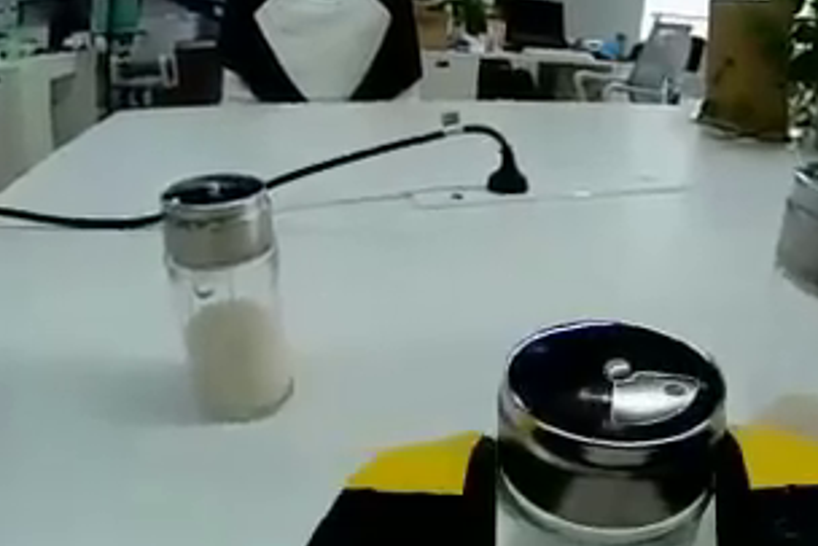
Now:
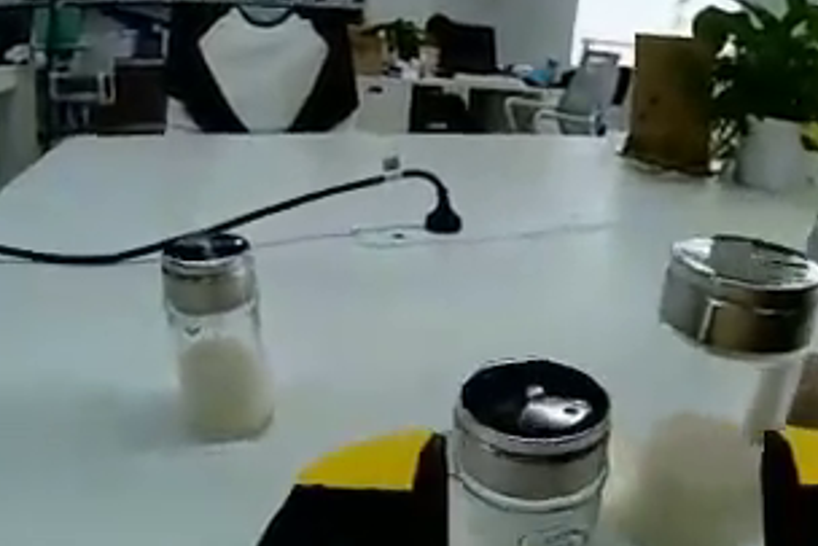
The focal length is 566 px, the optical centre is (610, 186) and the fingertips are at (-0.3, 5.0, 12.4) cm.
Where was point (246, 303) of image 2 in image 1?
[261, 255]
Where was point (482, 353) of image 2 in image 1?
[546, 321]
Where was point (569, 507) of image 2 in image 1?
[660, 530]
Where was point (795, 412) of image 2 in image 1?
out of view
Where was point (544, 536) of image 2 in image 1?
out of view
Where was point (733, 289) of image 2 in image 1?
out of view
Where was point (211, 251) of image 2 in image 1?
[218, 193]
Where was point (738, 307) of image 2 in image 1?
out of view
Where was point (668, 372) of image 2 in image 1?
[787, 334]
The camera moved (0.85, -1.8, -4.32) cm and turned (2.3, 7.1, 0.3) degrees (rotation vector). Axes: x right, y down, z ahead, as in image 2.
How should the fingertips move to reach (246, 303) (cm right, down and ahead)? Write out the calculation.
In image 1: (261, 255)
Lens distortion: too large to triangulate
Estimated depth ≈ 19.9 cm
Right of the camera ≈ -15.3 cm
Down from the camera ≈ 4.9 cm
From the fingertips = (right, down, depth) − fingertips = (-15.3, 4.9, 19.9) − (-0.3, 5.0, 12.4) = (-15.0, -0.1, 7.5) cm
Between the fingers? no
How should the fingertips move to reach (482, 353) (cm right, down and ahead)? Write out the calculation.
In image 1: (546, 321)
Lens distortion: small
Without the rotation = (546, 321) rotated by (-2.3, -7.1, -0.3) degrees = (473, 349)
Shift in x = 473 − 482 = -9 px, too small to triangulate
Estimated depth ≈ 32.7 cm
Right of the camera ≈ -7.7 cm
Down from the camera ≈ 10.2 cm
From the fingertips = (right, down, depth) − fingertips = (-7.7, 10.2, 32.7) − (-0.3, 5.0, 12.4) = (-7.4, 5.2, 20.3) cm
Between the fingers? no
